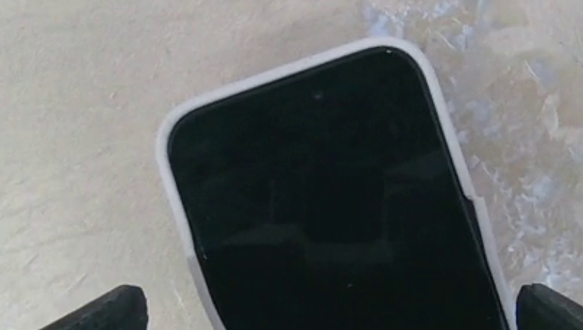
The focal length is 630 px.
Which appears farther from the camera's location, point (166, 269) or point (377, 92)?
point (166, 269)

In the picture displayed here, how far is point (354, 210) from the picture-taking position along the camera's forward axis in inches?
6.45

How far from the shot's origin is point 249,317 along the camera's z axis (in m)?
0.16

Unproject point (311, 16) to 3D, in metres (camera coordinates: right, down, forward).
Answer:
(0.007, -0.049, 0.218)

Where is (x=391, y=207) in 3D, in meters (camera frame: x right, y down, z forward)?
(0.026, 0.011, 0.164)

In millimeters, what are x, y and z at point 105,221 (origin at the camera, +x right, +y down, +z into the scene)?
(-62, 19, 215)

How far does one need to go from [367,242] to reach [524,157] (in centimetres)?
7.9

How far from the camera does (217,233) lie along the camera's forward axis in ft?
0.54

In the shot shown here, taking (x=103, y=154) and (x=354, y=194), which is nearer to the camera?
(x=354, y=194)

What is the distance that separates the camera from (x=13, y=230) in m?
0.22

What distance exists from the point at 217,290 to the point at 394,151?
5.9 cm

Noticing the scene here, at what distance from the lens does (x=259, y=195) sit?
166 mm

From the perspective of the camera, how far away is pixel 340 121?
6.54 inches

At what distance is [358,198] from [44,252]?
0.11m

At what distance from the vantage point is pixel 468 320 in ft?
0.53

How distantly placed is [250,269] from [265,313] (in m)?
0.01

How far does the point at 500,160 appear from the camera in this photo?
211 millimetres

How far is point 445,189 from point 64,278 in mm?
130

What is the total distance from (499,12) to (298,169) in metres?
0.10

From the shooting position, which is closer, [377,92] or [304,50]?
[377,92]

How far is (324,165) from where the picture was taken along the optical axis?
0.542 ft
